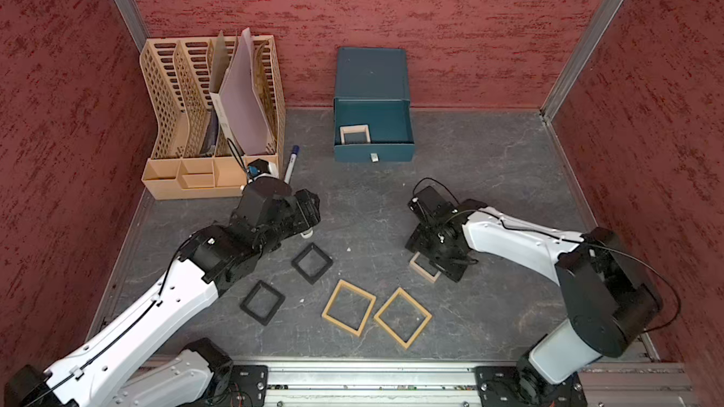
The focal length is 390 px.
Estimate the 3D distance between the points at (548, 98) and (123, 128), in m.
1.230
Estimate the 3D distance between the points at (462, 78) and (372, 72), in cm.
33.2
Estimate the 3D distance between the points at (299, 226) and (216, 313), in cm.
34.5
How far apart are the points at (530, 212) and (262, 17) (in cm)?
86.3
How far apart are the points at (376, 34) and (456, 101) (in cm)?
37.3
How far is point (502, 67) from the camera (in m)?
1.152
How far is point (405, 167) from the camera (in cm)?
109.9
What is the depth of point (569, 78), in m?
1.155
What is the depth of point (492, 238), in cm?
59.9
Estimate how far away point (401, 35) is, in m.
1.056
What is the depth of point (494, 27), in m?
1.044
